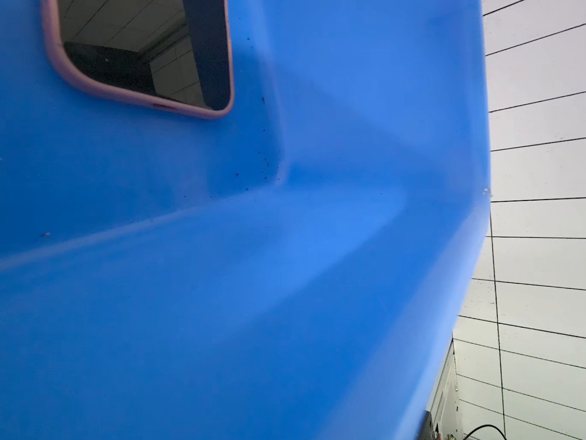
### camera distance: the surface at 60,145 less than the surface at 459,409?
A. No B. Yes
B. Yes

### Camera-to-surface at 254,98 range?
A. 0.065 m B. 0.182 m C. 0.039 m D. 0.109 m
B. 0.182 m

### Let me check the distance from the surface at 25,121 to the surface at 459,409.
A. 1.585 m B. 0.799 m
B. 0.799 m

